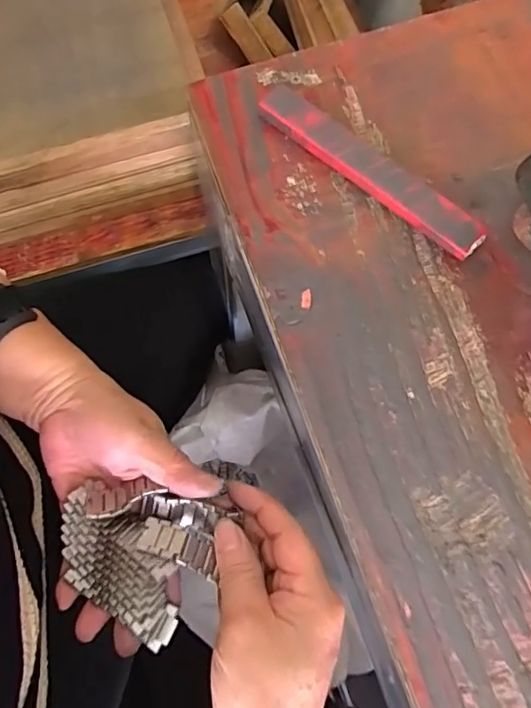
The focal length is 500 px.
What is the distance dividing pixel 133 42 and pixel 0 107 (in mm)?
152

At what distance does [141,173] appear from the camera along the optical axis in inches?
18.50

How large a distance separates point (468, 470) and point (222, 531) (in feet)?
0.429

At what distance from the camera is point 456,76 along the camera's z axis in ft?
1.023

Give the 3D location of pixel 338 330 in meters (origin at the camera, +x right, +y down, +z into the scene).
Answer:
(0.038, -0.016, 0.272)

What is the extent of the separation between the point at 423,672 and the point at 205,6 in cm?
68.7

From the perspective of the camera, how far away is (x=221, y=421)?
566 millimetres

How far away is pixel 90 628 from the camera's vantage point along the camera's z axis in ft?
0.960

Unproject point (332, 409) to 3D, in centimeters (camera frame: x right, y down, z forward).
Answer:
(3.3, 2.5, 26.6)

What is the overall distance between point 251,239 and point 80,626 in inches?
9.11

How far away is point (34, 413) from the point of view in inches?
12.29

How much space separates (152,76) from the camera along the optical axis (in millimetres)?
454

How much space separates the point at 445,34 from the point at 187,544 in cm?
35.5

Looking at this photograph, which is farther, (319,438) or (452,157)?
(452,157)

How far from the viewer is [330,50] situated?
30.7 centimetres

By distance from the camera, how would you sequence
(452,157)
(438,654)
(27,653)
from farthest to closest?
(452,157)
(27,653)
(438,654)

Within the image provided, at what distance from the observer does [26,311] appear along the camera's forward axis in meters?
0.308

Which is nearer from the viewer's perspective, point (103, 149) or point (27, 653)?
point (27, 653)

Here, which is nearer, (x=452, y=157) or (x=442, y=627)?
(x=442, y=627)

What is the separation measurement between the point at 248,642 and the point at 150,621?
0.062 meters

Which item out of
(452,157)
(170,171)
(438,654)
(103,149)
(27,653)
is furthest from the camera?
(170,171)

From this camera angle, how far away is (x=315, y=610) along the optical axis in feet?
0.854

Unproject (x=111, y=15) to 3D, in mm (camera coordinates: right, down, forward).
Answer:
(-167, -368, 477)
